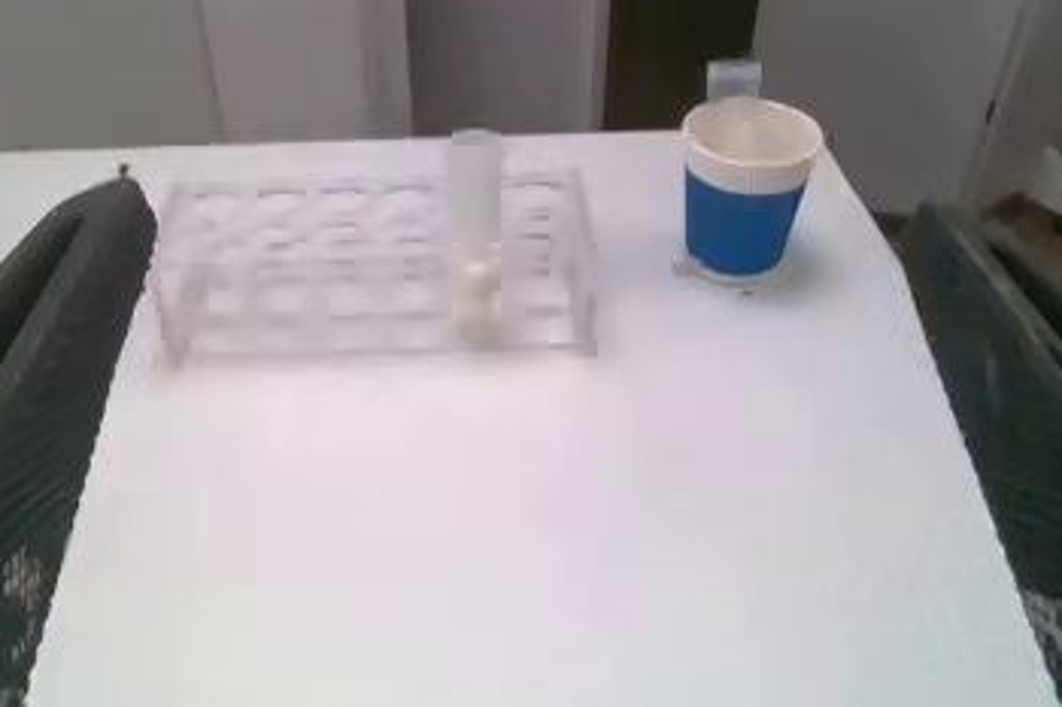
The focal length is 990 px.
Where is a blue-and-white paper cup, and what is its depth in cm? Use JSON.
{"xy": [750, 138], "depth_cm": 56.5}
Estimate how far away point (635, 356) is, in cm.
54.0
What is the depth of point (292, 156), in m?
0.725
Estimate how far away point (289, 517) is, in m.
0.460
